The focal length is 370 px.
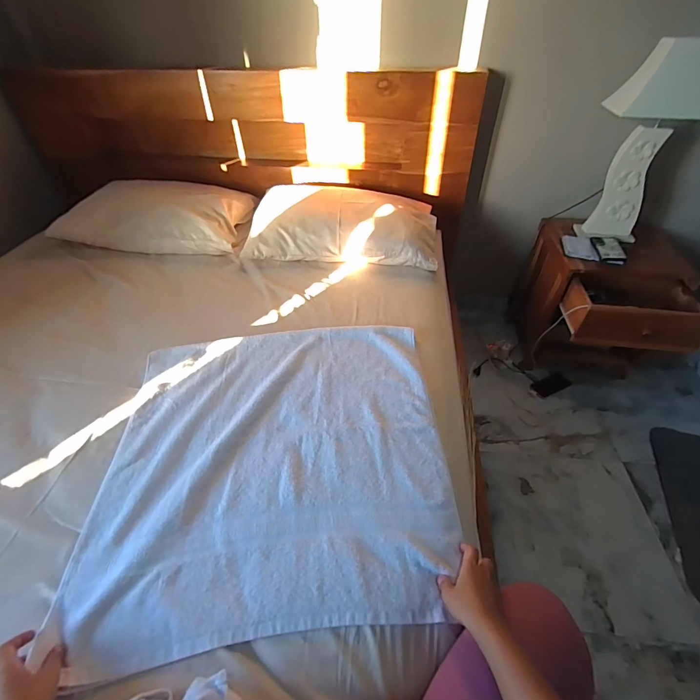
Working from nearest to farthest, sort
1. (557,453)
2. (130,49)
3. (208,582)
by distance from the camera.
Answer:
(208,582), (557,453), (130,49)

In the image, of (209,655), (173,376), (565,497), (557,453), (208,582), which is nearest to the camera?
(209,655)

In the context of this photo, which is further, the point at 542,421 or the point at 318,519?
the point at 542,421

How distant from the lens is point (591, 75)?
1.235 meters

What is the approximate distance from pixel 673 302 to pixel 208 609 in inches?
62.50

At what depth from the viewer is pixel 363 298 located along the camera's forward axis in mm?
1124

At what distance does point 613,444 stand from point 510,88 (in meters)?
1.322

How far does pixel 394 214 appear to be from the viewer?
1.266 m

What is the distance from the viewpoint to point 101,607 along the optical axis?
1.781 ft

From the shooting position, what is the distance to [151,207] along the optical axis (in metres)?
1.287

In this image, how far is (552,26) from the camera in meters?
1.180

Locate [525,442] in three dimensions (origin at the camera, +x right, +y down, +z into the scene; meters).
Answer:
(0.639, 0.336, 1.350)

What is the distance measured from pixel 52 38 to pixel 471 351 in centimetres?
210.5

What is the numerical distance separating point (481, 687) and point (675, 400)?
158.7cm

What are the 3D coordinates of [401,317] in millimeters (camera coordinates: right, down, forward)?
(148, -92, 1060)

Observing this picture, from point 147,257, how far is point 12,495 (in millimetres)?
845

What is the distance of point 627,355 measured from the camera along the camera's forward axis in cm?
156.1

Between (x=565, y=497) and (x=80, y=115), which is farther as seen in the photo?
(x=80, y=115)

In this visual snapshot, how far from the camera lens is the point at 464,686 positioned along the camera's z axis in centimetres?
48.4

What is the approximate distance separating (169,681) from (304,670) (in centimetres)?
17.6

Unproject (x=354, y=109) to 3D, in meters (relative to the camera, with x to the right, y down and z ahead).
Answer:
(0.015, -0.861, 1.329)

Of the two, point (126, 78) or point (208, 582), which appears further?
point (126, 78)

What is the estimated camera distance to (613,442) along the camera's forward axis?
1319 millimetres
